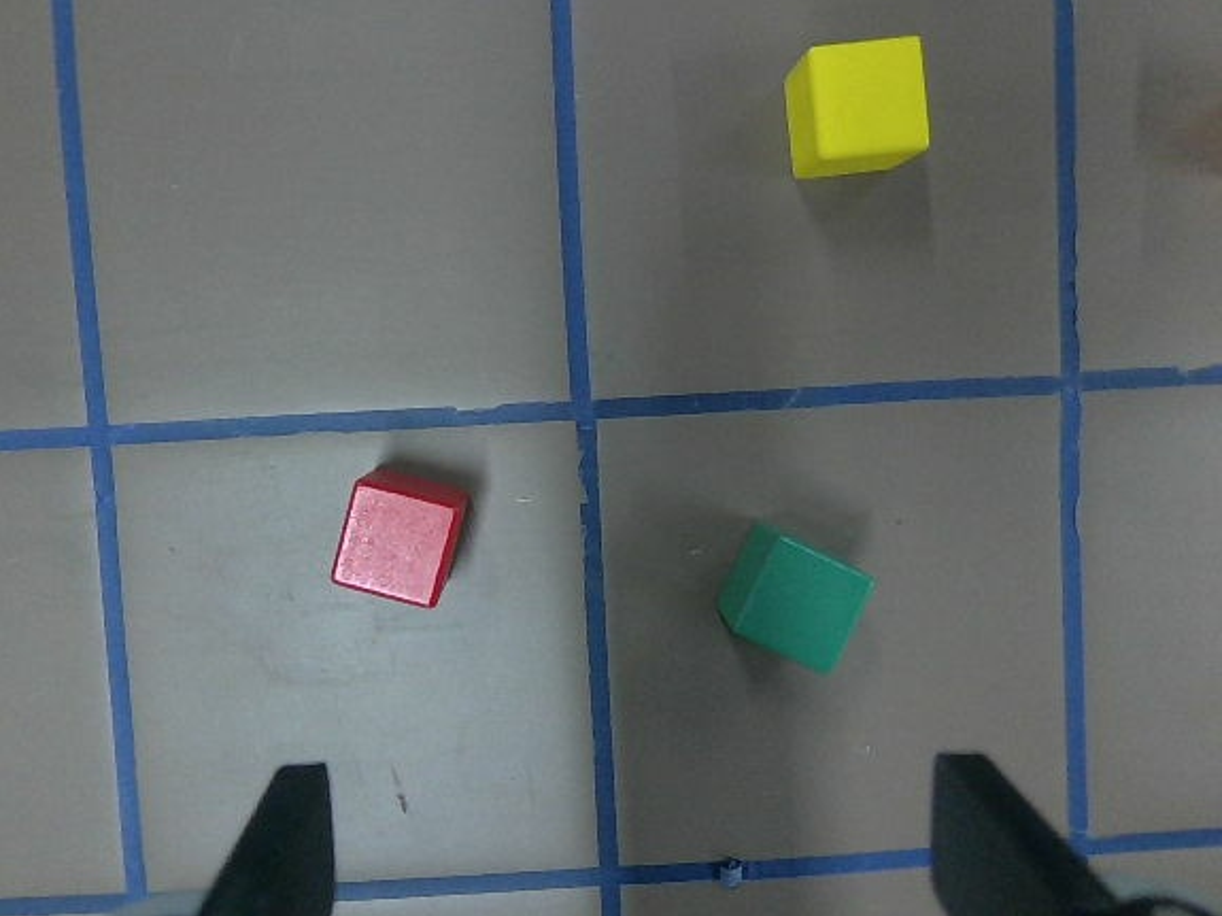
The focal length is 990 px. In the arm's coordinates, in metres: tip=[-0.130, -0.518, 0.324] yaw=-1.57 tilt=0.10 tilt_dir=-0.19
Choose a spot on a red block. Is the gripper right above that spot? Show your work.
Red block: at (402, 528)
Going straight down, the gripper lands at: (566, 531)
Gap right in the picture ≈ -0.074 m
Gap up in the picture ≈ 0.009 m
Picture right, in the arm's axes = (cos(yaw), sin(yaw)) = (cos(-1.57), sin(-1.57)) = (0.001, -1.000)
Picture up, in the arm's axes = (-sin(yaw), cos(yaw)) = (1.000, 0.001)
Move = gap right × picture right + gap up × picture up = -0.074 × (0.001, -1.000) + 0.009 × (1.000, 0.001) = (0.009, 0.074) m
Target = tip + move = (-0.130, -0.518) + (0.009, 0.074) = (-0.121, -0.444) m
Length of the move = √(0.009² + 0.074²) = 0.075 m
Lined up (within 0.02 m)? 0.075 ≥ 0.02, so no
